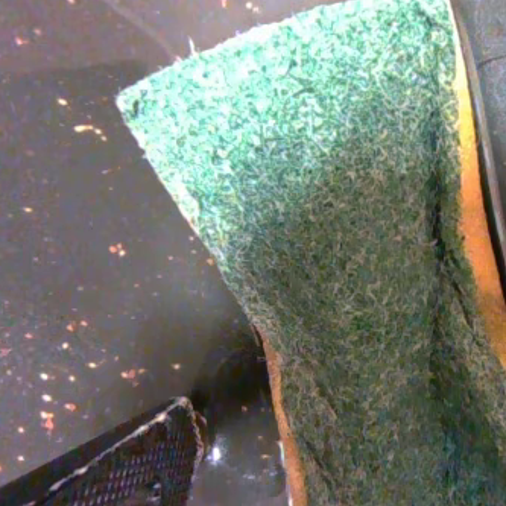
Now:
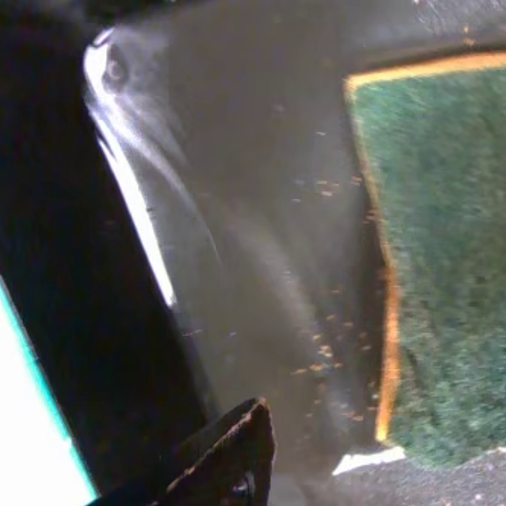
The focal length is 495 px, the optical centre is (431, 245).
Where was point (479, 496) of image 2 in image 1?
out of view
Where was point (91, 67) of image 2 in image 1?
out of view
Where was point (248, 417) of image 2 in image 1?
on the gripper
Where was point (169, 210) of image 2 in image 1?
out of view
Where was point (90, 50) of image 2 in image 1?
out of view
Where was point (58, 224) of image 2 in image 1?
out of view
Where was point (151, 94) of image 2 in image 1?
out of view
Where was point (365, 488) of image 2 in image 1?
out of view
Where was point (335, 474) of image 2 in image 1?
out of view
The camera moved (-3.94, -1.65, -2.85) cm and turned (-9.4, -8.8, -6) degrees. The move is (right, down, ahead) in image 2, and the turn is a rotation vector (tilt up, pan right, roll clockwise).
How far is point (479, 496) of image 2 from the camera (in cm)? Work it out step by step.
In image 1: out of view, so can't triangulate
Depth by eye: about 15.2 cm
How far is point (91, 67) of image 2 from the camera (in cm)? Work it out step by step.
In image 1: out of view, so can't triangulate
Depth by eye: about 13.1 cm
